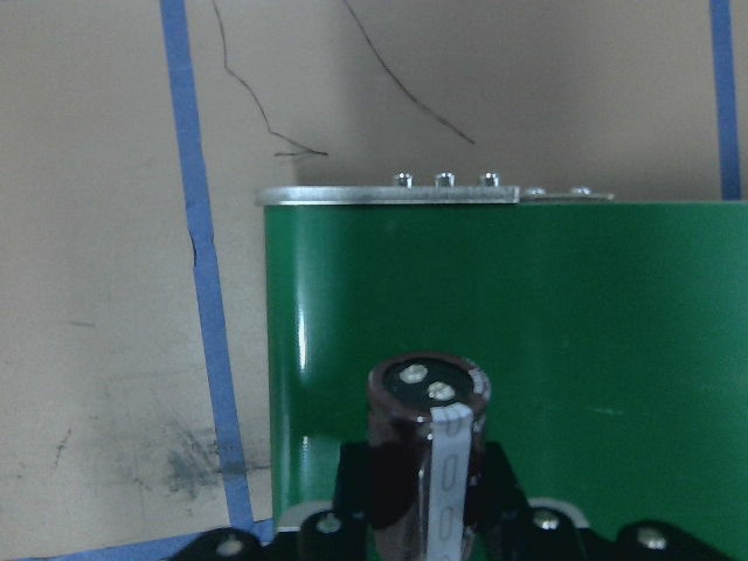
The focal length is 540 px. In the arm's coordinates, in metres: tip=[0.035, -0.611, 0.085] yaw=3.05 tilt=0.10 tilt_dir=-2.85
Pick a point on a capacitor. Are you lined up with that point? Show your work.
Capacitor: at (427, 396)
Where the gripper would land: (419, 476)
Error right in the picture ≈ -0.002 m
Error up in the picture ≈ 0.031 m
Picture right, in the arm's axes = (cos(yaw), sin(yaw)) = (cos(3.05), sin(3.05)) = (-0.996, 0.091)
Picture up, in the arm's axes = (-sin(yaw), cos(yaw)) = (-0.091, -0.996)
Move = error right × picture right + error up × picture up = -0.002 × (-0.996, 0.091) + 0.031 × (-0.091, -0.996) = (-0.001, -0.031) m
Target = tip + move = (0.035, -0.611) + (-0.001, -0.031) = (0.034, -0.642) m
Length of the move = √((-0.001)² + (-0.031)²) = 0.031 m
Lined up (within 0.02 m)? 0.031 ≥ 0.02, so no
